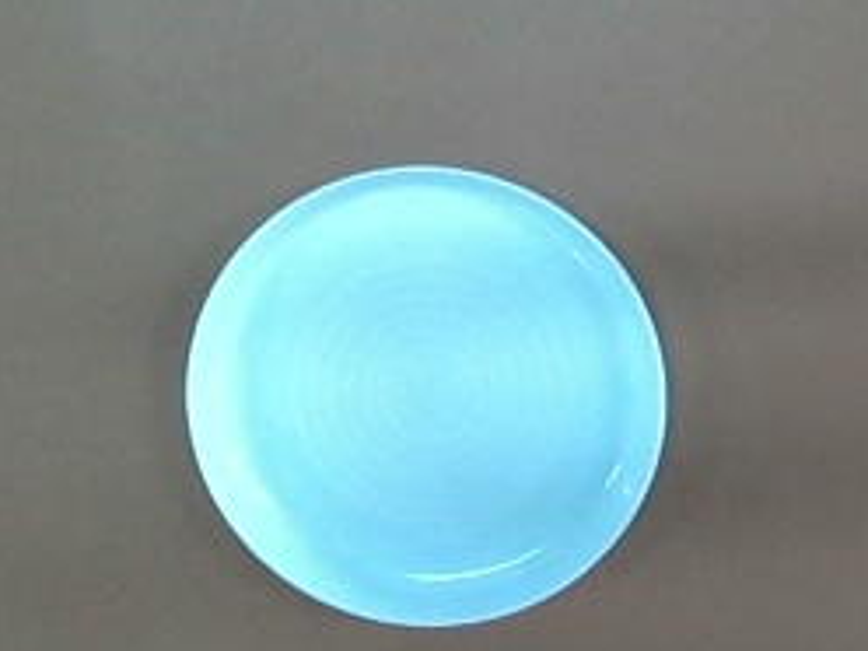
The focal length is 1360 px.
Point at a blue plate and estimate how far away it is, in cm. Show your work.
Location: (428, 362)
Opposite edges: (187, 397), (666, 397)
Apparent span = 666 - 187 = 479 px
Physical span ~ 18.7 cm
Distance from the camera = focal length * physical span / apparent span = 1360 * 18.7 / 479 = 53.1 cm
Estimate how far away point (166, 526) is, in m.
0.55
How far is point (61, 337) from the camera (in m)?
0.53
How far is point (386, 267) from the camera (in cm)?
52.5
